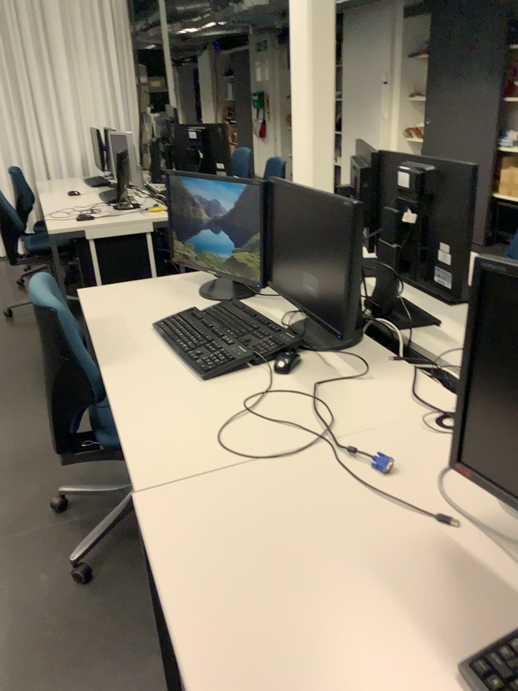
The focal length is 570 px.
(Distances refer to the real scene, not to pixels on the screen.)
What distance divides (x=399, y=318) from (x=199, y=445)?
886 millimetres

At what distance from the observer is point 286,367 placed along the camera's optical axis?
157 cm

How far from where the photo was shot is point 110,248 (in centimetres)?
371

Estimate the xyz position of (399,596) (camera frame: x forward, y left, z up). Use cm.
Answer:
(86, -21, -39)

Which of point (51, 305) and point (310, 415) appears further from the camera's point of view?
point (51, 305)

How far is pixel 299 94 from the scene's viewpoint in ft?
11.1

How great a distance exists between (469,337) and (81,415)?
4.58 ft

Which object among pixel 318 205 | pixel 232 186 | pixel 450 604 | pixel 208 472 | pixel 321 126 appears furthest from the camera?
pixel 321 126

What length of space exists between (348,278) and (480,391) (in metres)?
0.61

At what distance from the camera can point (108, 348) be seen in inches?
69.1

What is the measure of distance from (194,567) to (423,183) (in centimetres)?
129

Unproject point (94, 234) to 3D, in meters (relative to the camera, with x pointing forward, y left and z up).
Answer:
(3.51, 1.00, 0.63)

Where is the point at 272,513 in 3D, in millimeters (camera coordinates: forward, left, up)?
(1050, -27, -321)

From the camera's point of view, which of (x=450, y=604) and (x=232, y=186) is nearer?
(x=450, y=604)

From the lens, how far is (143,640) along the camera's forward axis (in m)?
1.65

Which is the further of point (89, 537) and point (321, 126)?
point (321, 126)

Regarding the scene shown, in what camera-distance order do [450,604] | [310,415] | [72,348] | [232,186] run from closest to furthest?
[450,604] → [310,415] → [72,348] → [232,186]

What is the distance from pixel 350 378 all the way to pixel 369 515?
1.71ft

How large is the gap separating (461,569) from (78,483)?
1.71 m

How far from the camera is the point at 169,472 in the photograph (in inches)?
46.0

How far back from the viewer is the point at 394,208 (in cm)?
179

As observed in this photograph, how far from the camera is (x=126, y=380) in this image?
1546mm

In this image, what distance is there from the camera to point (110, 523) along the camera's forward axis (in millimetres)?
2035
